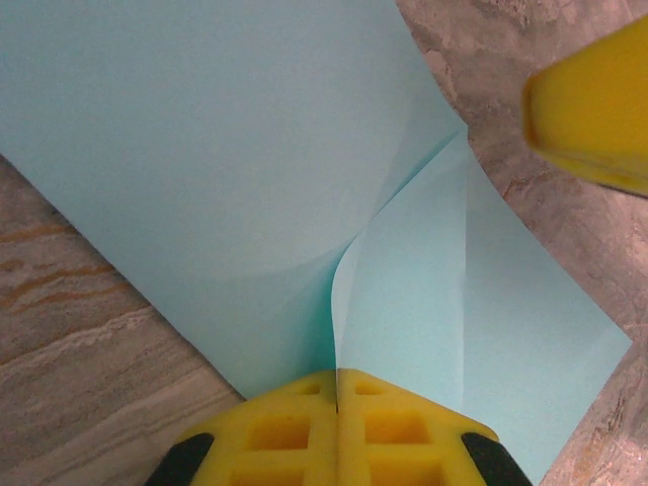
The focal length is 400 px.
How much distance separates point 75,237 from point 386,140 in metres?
0.076

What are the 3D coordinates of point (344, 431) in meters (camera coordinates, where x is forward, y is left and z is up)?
(0.064, -0.003, -0.030)

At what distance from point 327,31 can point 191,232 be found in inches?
2.35

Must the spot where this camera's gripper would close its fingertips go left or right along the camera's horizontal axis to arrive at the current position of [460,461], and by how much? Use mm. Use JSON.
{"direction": "right", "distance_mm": 17}

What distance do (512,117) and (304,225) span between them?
0.308 ft

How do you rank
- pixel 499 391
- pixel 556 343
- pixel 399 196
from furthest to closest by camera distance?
pixel 556 343, pixel 499 391, pixel 399 196

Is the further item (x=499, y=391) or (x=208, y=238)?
(x=499, y=391)

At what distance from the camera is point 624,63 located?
69 millimetres

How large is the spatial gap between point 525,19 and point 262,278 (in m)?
0.139

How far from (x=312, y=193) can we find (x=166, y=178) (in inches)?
1.28

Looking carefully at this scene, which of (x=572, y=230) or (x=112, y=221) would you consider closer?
(x=112, y=221)

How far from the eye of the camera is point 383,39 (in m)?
0.107

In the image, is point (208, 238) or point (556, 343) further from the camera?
point (556, 343)

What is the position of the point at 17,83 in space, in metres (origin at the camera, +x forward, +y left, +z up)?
(0.064, 0.051, 0.026)

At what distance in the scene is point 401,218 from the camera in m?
0.108

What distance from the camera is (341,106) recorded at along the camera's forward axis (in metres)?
0.099

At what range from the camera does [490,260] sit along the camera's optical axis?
0.130 meters

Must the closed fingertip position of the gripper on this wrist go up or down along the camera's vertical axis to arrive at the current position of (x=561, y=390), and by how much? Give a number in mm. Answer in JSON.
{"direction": "down", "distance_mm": 22}

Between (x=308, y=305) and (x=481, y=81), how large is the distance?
9.5cm

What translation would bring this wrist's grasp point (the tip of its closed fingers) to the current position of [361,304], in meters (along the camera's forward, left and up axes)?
(0.007, -0.007, 0.020)

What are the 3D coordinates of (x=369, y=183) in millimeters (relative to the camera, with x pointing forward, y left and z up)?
(103, -10, 16)

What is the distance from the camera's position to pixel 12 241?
6.3 centimetres

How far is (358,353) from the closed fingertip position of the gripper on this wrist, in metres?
0.012

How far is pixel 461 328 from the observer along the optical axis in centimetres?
12.1

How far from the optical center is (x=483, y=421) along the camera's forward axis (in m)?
0.127

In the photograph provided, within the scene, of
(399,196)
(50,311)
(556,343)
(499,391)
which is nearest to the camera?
(50,311)

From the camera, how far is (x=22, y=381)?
0.064m
